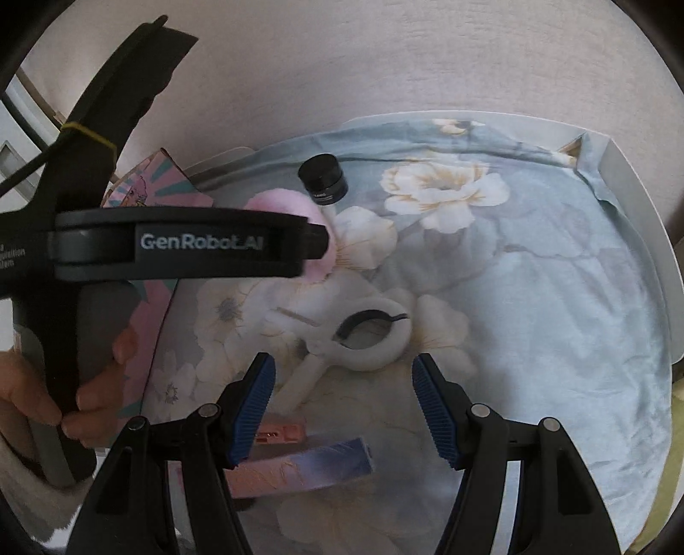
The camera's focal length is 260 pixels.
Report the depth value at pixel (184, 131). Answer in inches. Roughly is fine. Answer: 9
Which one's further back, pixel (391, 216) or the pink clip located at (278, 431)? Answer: pixel (391, 216)
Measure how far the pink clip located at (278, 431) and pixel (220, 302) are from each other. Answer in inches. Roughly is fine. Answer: 4
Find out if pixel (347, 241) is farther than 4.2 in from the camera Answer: Yes.
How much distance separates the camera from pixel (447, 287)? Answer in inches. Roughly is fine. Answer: 5
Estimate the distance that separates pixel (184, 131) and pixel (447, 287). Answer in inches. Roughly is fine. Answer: 13
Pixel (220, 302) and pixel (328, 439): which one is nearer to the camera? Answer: pixel (328, 439)
